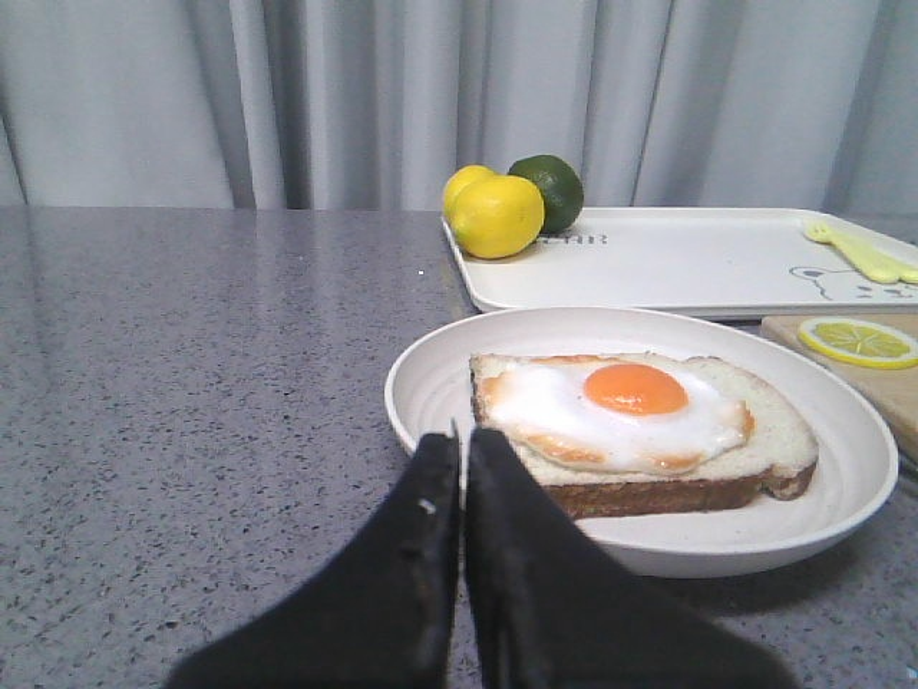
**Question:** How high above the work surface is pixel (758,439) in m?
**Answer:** 0.017 metres

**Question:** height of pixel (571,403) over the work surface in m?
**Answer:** 0.026 metres

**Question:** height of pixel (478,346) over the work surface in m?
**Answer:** 0.015 metres

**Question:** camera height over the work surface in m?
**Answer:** 0.164 metres

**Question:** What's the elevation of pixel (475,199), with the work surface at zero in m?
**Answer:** 0.049 metres

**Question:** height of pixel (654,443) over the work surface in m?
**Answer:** 0.023 metres

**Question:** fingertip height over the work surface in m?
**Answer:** 0.090 metres

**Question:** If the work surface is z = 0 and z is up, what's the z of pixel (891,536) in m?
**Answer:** 0.000 metres

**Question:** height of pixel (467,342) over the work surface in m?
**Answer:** 0.019 metres

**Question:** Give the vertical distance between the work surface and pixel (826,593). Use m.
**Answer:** 0.000 metres

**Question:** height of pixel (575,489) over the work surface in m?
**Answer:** 0.016 metres

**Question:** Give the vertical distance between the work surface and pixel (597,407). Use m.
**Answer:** 0.025 metres

